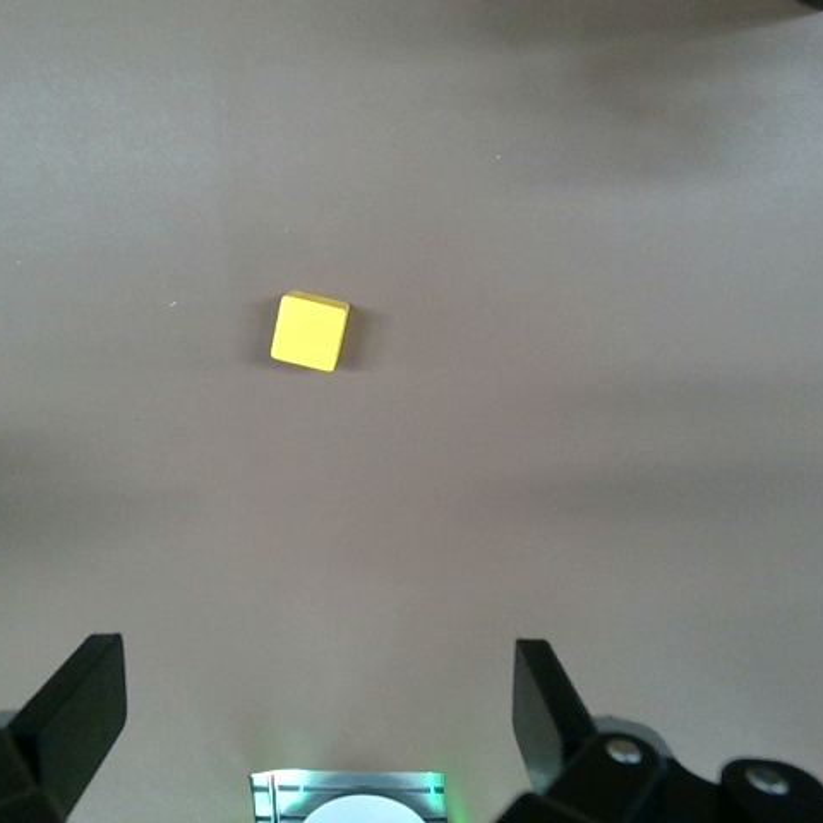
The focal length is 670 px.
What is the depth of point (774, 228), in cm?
52.1
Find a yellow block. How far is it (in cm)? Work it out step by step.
Position in the image: (309, 330)
Edge pixels: (301, 366), (317, 296)
Size in the image = √((317 - 301)² + (366 - 296)²) = 72 px
Physical size ≈ 5.5 cm
Distance from the camera = focal length × physical size / size in the image = 670 × 5.5 / 72 = 51.2 cm
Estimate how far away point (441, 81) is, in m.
0.498
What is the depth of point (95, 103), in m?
0.509
